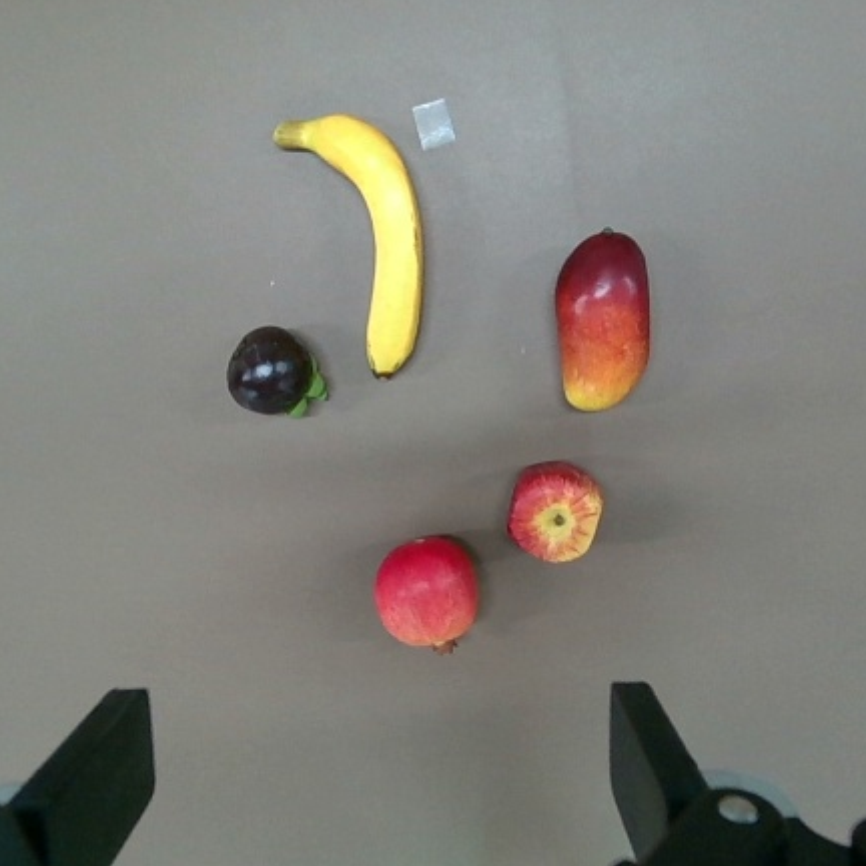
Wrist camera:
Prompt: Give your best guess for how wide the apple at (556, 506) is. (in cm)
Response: 6.1 centimeters

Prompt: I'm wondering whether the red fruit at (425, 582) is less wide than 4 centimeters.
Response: no

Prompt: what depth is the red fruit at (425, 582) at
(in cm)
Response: 54.8 centimeters

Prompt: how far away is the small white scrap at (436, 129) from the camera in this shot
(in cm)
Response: 54.2 centimeters

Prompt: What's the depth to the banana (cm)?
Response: 52.4 centimeters

